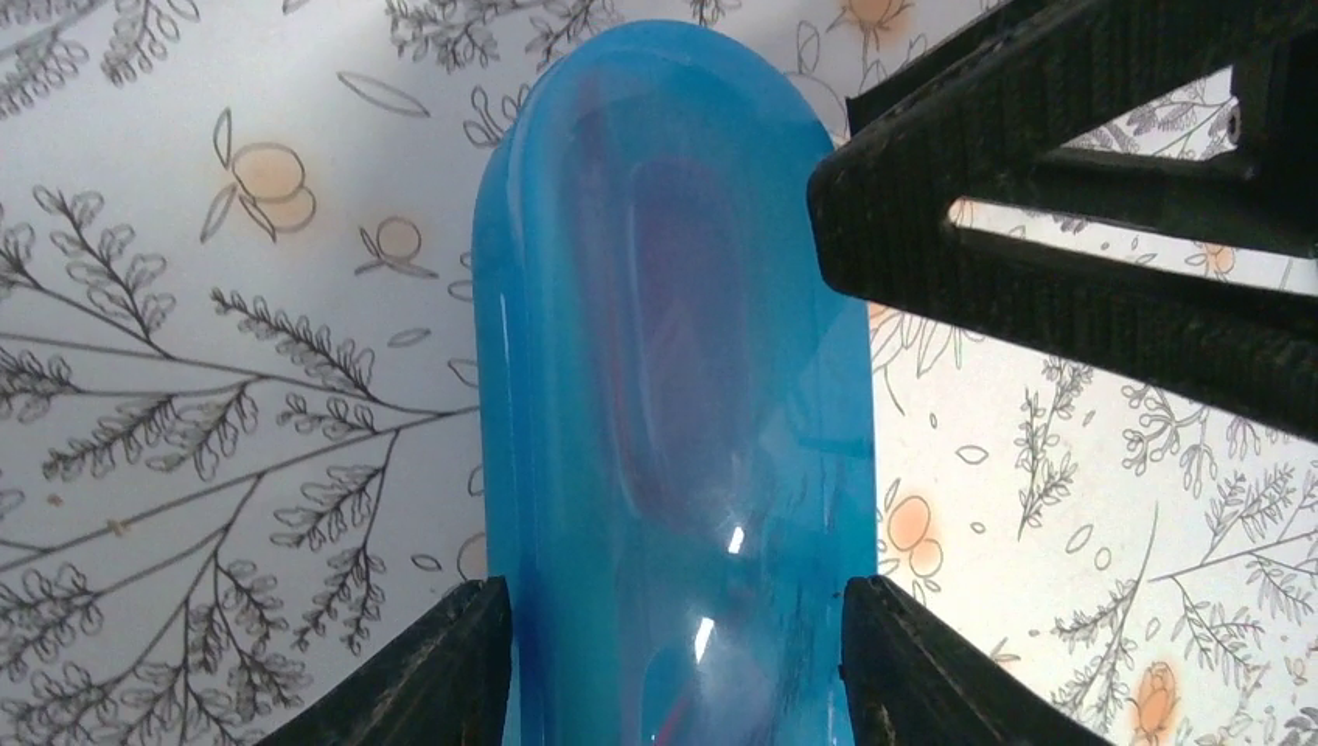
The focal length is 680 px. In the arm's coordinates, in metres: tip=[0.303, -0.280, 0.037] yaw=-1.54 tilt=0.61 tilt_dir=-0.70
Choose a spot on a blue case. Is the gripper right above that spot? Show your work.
Blue case: at (675, 348)
Where the gripper would land: (645, 591)
Gap right in the image ≈ 0.006 m
Gap up in the image ≈ 0.038 m
Image right, in the arm's axes = (cos(yaw), sin(yaw)) = (cos(-1.54), sin(-1.54)) = (0.031, -1.000)
Image up, in the arm's axes = (-sin(yaw), cos(yaw)) = (1.000, 0.031)
Move = gap right × image right + gap up × image up = 0.006 × (0.031, -1.000) + 0.038 × (1.000, 0.031) = (0.038, -0.005) m
New position = tip + move = (0.303, -0.280) + (0.038, -0.005) = (0.341, -0.285) m
Distance to move = √(0.038² + (-0.005)²) = 0.038 m
Lined up (within 0.02 m)? 0.038 ≥ 0.02, so no
